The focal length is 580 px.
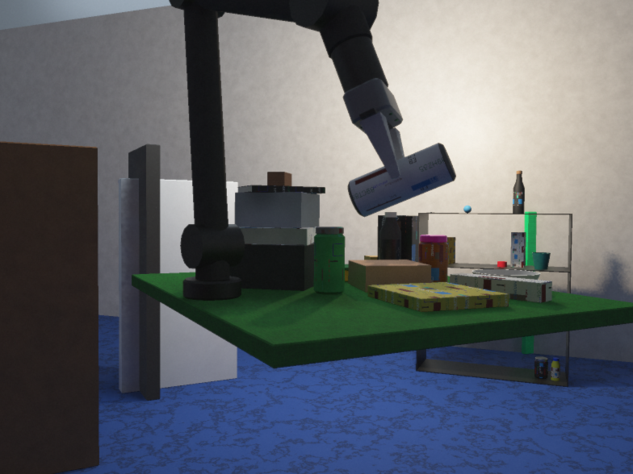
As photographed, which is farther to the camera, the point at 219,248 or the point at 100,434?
the point at 100,434

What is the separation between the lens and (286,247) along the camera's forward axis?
1.22 m

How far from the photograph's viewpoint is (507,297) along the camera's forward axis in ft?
3.38

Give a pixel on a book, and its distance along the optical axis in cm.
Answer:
(278, 235), 123.3 cm

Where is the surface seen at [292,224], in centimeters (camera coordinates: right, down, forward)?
(-5.1, -2.7, 126.2)

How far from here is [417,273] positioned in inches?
48.15

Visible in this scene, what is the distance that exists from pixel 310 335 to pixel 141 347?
2202 mm

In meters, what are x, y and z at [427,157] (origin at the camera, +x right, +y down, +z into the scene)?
(0.139, -0.099, 0.730)

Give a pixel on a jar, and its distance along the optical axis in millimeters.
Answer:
(434, 255), 1282 millimeters

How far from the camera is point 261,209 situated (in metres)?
1.28

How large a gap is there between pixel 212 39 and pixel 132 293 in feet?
6.33

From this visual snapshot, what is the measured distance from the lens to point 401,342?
80.7 cm

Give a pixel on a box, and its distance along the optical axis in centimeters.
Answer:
[508,286], 112.6 centimeters

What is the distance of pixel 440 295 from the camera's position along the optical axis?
1007 mm

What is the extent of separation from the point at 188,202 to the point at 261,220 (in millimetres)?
1712

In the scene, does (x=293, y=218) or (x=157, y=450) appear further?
(x=157, y=450)

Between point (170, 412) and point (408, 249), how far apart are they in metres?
1.56

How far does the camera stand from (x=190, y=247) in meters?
1.09

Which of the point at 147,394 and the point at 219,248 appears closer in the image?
the point at 219,248

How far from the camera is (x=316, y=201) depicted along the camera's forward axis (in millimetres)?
1359
